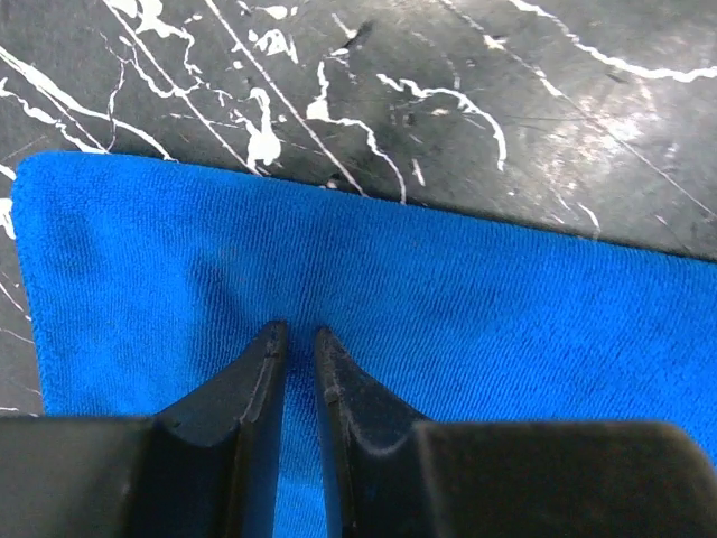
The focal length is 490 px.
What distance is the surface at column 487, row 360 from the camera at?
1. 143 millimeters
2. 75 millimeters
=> 1
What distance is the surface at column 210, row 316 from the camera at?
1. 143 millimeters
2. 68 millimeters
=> 1
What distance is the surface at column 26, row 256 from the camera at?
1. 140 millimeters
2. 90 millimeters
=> 1
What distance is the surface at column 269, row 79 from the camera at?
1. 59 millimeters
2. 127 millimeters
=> 2
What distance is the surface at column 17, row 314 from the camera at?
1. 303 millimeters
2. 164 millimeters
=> 2
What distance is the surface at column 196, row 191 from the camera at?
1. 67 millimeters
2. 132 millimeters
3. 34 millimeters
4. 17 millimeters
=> 2
